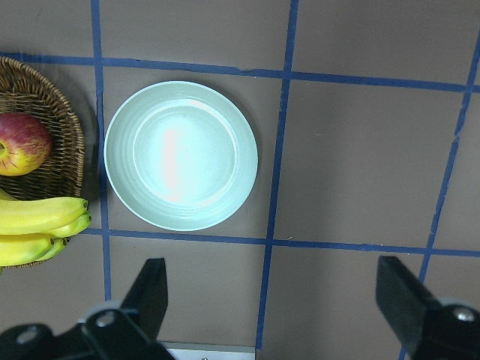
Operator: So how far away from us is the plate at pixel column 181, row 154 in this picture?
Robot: Approx. 46.7 centimetres
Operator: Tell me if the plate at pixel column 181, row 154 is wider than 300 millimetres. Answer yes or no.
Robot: No
